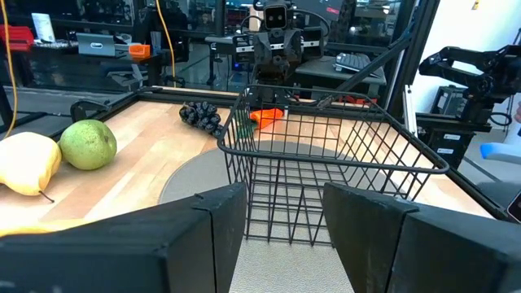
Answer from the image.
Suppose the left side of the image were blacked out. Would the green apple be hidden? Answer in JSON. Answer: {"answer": "yes"}
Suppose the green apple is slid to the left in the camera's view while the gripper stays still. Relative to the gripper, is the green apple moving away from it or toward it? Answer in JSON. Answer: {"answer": "away from it"}
